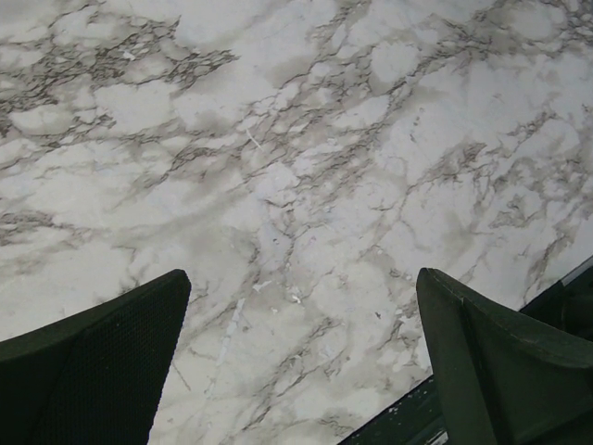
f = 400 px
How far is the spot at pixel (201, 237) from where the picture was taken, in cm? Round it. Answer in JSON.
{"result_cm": 35}
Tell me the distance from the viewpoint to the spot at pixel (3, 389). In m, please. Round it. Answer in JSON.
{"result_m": 0.06}
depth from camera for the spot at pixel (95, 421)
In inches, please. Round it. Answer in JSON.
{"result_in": 3}
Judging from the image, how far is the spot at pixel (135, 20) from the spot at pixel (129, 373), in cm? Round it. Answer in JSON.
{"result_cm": 33}
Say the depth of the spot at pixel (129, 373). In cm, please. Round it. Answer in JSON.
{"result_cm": 10}
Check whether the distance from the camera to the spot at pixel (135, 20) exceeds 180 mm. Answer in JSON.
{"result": true}
